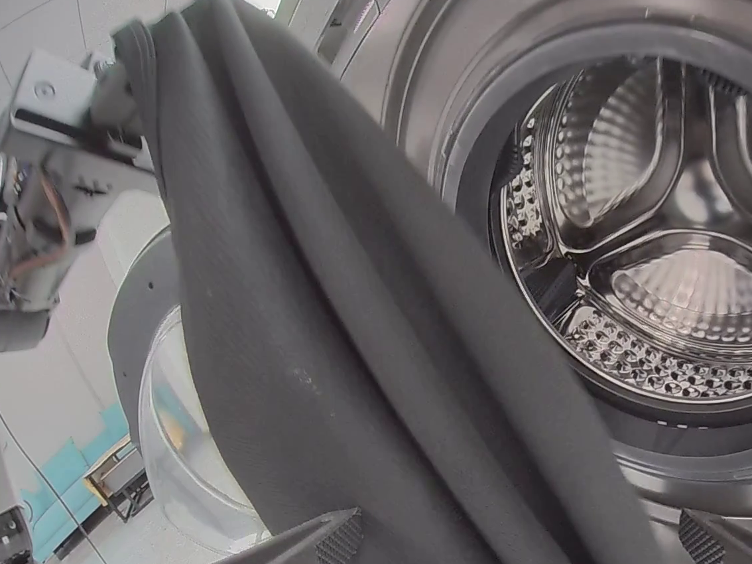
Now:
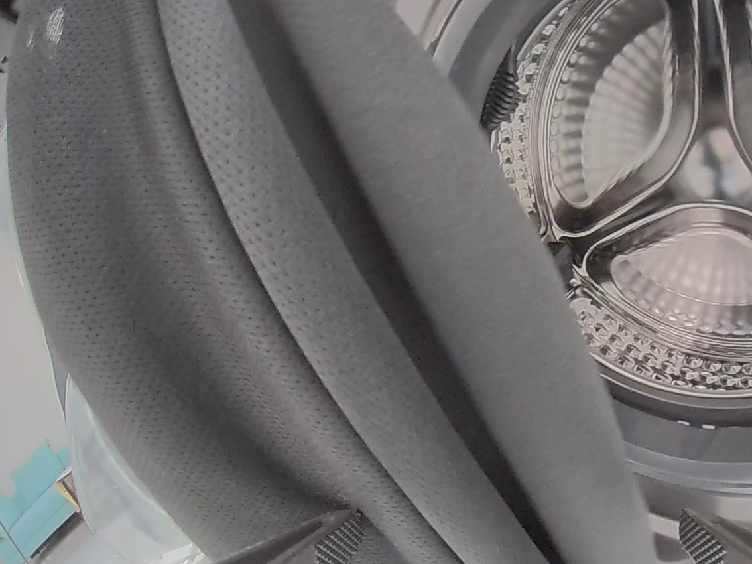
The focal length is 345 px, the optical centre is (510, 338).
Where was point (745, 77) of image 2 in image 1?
[725, 120]
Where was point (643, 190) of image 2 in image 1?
[638, 215]
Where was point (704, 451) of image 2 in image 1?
[672, 447]
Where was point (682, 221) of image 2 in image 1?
[673, 243]
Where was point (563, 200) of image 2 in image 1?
[568, 219]
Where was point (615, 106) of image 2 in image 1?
[611, 141]
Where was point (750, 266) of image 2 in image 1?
[737, 280]
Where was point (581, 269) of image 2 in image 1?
[584, 281]
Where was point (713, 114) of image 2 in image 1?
[701, 146]
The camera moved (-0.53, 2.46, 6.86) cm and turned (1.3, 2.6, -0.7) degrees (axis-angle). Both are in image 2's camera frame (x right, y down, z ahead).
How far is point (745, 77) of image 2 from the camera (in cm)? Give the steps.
Match in image 1: (725, 120)
Lens distortion: too large to triangulate
Depth ≈ 26.2 cm
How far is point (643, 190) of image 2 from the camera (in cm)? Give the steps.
Match in image 1: (638, 215)
Lens distortion: too large to triangulate
Depth ≈ 40.4 cm
